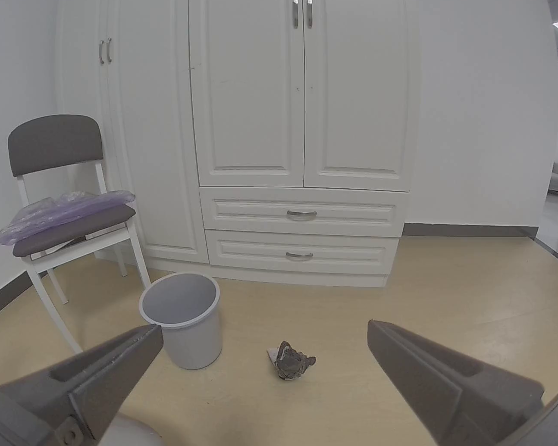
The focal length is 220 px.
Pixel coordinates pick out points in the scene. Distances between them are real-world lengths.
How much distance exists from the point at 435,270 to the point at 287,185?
0.93 meters

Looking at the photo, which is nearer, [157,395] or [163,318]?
[157,395]

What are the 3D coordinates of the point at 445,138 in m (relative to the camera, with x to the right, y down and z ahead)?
(1.030, -0.503, 1.152)

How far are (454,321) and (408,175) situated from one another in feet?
2.01

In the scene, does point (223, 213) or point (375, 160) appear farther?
point (223, 213)

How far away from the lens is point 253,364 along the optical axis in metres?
0.62

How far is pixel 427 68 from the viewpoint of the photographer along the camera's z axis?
3.280ft

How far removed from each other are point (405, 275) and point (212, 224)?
953 mm

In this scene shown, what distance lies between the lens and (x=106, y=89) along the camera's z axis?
2.239ft

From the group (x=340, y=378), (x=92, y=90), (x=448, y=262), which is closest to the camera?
(x=340, y=378)

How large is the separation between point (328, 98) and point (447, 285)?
1.00 meters

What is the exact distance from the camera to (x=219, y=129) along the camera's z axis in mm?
737

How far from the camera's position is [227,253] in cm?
94.5

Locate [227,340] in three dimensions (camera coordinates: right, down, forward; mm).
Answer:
(-169, 403, 706)

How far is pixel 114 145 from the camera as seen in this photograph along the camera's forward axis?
78.5cm

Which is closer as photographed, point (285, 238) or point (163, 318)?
point (163, 318)

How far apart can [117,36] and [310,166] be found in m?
0.95

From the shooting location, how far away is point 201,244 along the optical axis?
0.94 m

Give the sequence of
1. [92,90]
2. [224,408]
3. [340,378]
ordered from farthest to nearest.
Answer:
[92,90] > [340,378] > [224,408]

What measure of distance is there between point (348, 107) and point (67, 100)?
4.139 ft

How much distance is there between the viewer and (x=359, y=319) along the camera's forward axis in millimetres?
796

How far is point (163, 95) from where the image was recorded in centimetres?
69.1

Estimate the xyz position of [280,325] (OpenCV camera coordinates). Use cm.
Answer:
(1.1, 37.2, 77.8)
